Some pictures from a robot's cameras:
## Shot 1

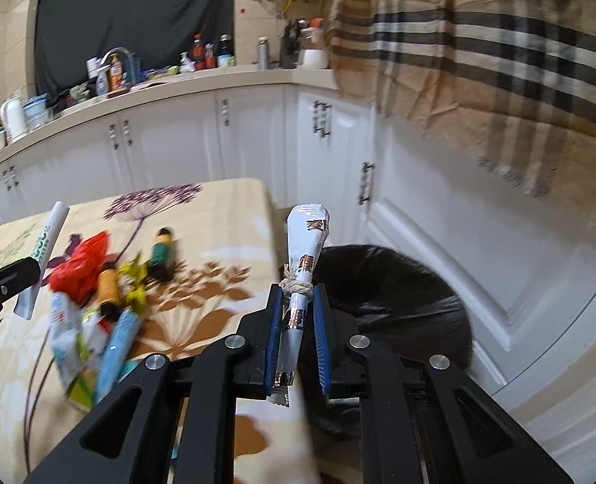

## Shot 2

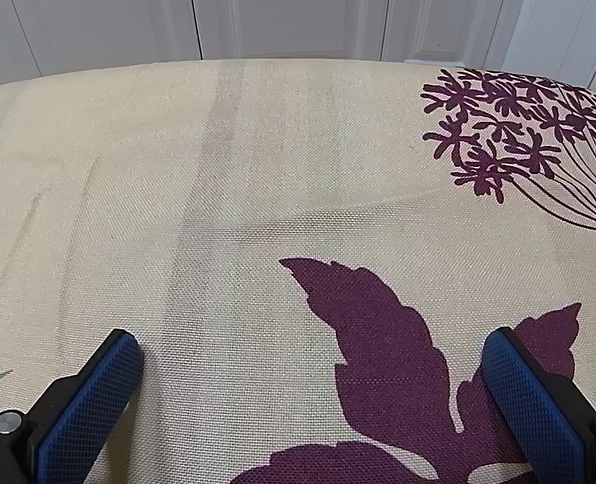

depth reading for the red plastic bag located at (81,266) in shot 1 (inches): 7.6
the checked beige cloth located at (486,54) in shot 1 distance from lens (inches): 7.3
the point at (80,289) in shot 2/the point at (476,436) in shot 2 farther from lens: point at (80,289) in shot 2
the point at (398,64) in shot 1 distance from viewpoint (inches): 13.5
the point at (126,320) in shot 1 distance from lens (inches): 6.7
